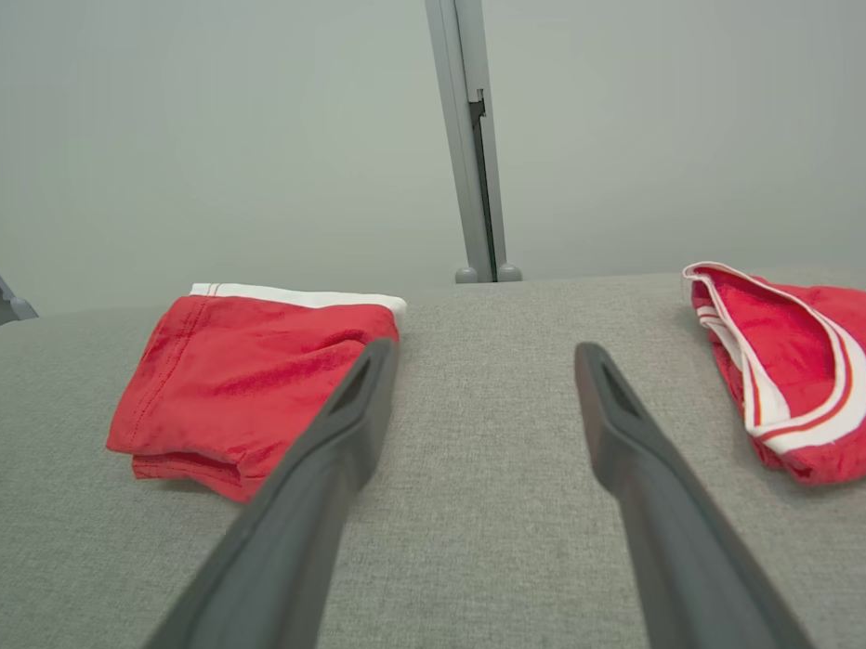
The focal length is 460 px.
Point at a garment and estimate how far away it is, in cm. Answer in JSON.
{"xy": [255, 346], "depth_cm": 28.8}
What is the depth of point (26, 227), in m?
0.82
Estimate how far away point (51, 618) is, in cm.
20.5
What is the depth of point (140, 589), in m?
0.21
